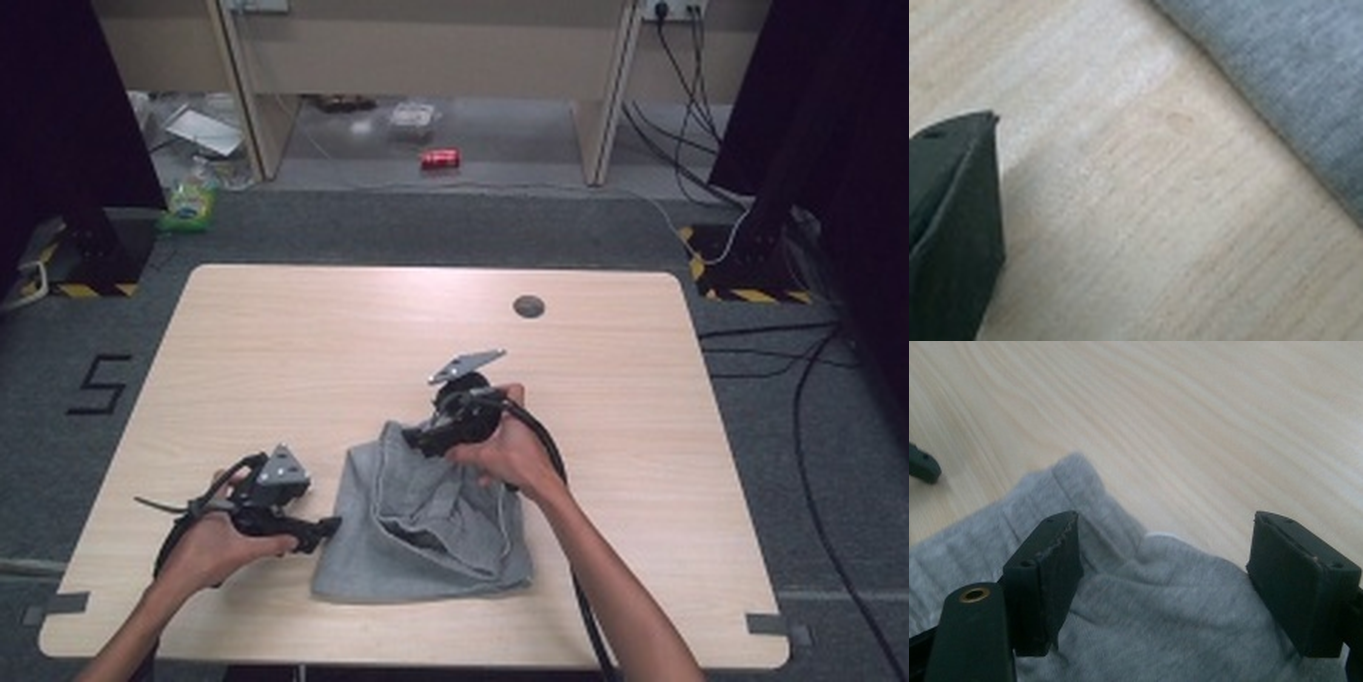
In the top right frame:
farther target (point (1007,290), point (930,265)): Point (1007,290).
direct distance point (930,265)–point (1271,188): 6.0cm.
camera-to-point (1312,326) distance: 10.7cm.
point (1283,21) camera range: 11.3cm.
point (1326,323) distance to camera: 10.7cm.
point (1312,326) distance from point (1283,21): 4.8cm.
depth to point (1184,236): 11.1cm.
